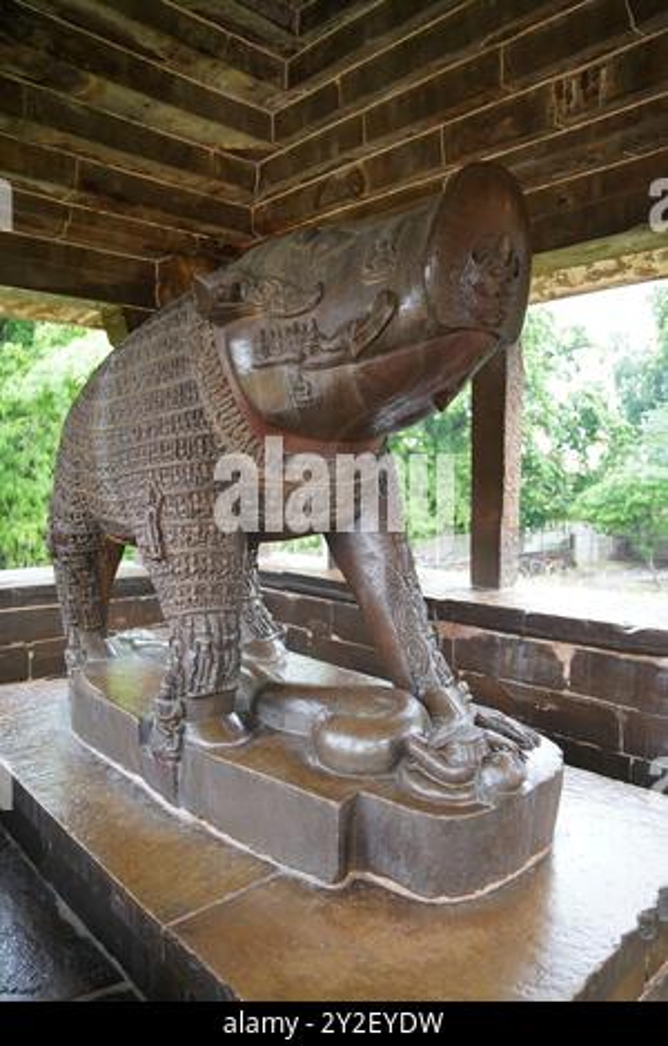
depth to the stone boar sculpture near (312, 392): 2.6 meters
depth of the spot at (315, 512): 2.9 meters
true distance the stone platform near (321, 800) to the stone boar sculpture near (312, 392): 1.1 meters
line length the spot at (179, 855) to the spot at (315, 512): 1.1 meters
camera range to the spot at (372, 288): 2.4 meters
the spot at (502, 900) z distance from camera: 2.5 meters
